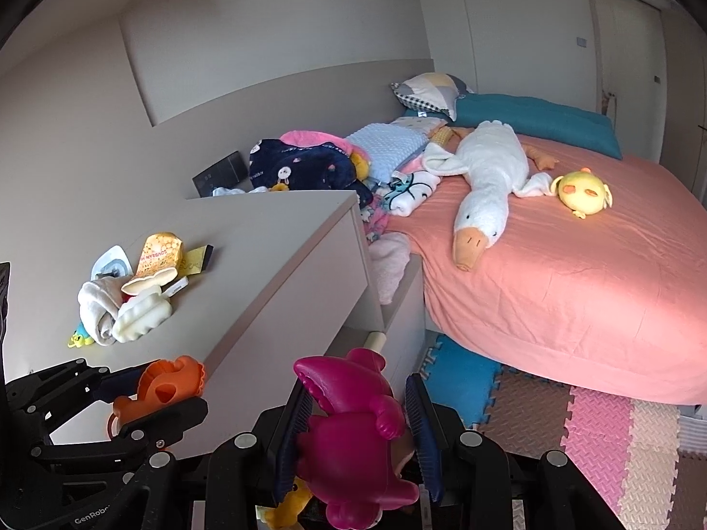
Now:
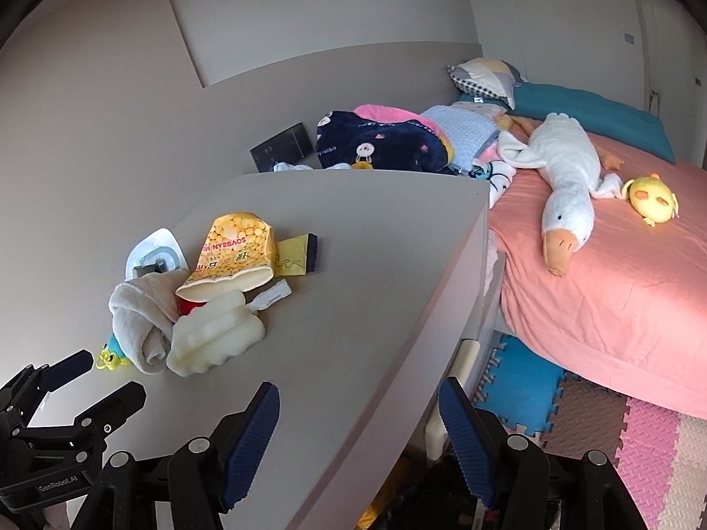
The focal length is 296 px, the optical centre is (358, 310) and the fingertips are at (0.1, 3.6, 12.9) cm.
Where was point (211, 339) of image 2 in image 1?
[138, 317]
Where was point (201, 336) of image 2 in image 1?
[132, 315]
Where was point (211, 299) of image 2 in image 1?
[140, 291]
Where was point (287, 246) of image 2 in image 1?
[192, 254]
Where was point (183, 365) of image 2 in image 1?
[122, 334]
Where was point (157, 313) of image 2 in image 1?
[109, 302]
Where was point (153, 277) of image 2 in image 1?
[108, 279]
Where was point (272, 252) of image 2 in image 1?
[179, 259]
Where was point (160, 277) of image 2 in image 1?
[113, 279]
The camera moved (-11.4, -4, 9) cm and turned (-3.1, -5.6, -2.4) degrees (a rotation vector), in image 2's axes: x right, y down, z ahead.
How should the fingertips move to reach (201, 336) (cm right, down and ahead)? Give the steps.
In image 1: (132, 315)
Lens distortion: too large to triangulate
Depth by eye ≈ 19.7 cm
Right of the camera ≈ -11.6 cm
Down from the camera ≈ 1.9 cm
From the fingertips = (right, down, depth) − fingertips = (-11.6, 1.9, 19.7) − (0.1, 3.6, 12.9) = (-11.7, -1.7, 6.8) cm
Would closing now pinch that exact spot? no
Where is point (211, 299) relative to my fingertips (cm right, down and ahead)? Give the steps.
In image 1: (140, 291)
Lens distortion: too large to triangulate
Depth by eye ≈ 22.0 cm
Right of the camera ≈ -12.0 cm
Down from the camera ≈ -0.9 cm
From the fingertips = (right, down, depth) − fingertips = (-12.0, -0.9, 22.0) − (0.1, 3.6, 12.9) = (-12.1, -4.5, 9.1) cm
Would closing now pinch that exact spot? no
